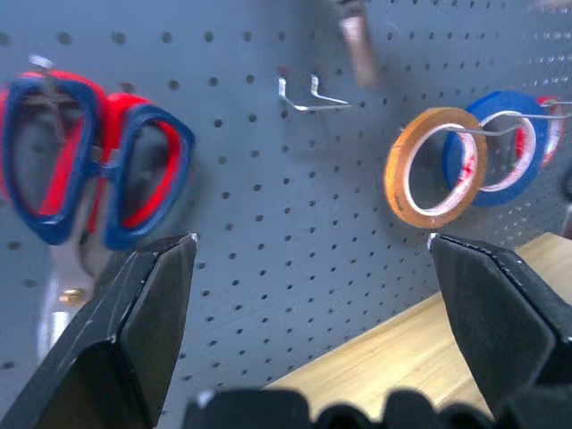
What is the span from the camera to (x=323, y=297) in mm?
336

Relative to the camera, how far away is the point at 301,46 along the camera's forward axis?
234 millimetres

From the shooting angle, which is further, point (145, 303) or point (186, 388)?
point (186, 388)

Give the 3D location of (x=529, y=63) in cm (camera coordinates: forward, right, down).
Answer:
(37.2, 25.9, -16.2)

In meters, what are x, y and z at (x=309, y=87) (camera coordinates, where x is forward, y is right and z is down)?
(0.247, 0.016, -0.090)

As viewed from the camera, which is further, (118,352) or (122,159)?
(122,159)

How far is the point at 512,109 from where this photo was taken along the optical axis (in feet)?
1.155

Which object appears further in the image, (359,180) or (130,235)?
(359,180)

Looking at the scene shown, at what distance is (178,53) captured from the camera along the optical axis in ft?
0.650

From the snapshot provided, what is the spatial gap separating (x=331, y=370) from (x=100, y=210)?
272 mm

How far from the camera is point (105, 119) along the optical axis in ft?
0.568

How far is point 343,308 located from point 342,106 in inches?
7.90

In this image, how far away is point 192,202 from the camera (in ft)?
0.759

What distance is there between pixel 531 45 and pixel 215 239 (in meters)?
0.379

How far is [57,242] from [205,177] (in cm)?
9.2

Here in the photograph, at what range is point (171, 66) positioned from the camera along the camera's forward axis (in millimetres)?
198

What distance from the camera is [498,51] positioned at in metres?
0.340

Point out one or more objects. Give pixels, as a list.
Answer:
- free wire hook (314, 88)
- thin yellow tape ring (433, 166)
